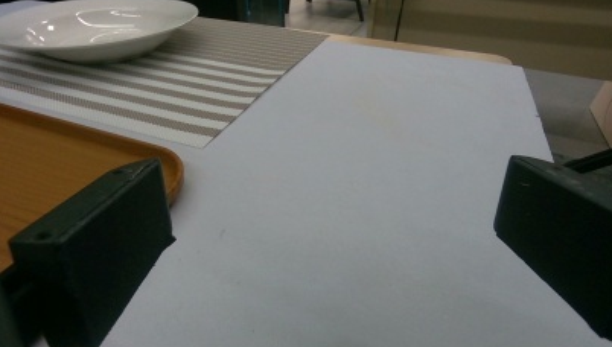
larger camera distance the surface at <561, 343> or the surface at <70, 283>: surface at <561, 343>
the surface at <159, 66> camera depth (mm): 357
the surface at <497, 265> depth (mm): 159
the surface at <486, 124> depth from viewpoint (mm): 270
